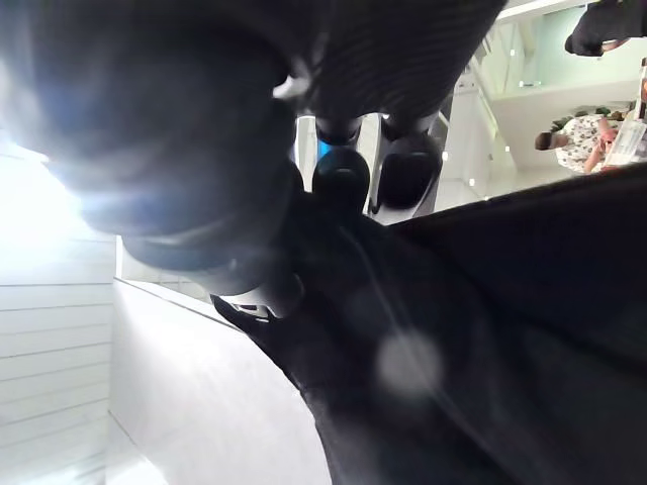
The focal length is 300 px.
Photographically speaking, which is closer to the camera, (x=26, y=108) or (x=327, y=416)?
(x=26, y=108)

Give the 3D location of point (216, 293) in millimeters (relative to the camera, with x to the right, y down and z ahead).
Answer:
(-25, 9, 76)

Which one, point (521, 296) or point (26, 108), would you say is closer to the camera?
point (26, 108)

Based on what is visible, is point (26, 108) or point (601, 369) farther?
point (601, 369)

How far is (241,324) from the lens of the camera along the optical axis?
0.10m

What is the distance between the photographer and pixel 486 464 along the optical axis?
0.08 metres

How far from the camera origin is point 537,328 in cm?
7.4

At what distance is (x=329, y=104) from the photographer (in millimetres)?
66

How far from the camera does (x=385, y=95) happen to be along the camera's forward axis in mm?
68

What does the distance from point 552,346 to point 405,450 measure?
45mm

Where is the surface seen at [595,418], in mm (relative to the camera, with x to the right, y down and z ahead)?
(63, 37, 67)

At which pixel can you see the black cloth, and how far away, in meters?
(486,332), 0.080 meters

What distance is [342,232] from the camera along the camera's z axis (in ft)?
0.30

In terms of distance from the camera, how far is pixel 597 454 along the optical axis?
67mm

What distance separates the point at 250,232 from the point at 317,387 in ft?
0.18

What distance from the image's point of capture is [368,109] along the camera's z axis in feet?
0.23

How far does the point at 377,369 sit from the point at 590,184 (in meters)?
0.07

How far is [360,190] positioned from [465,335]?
52mm
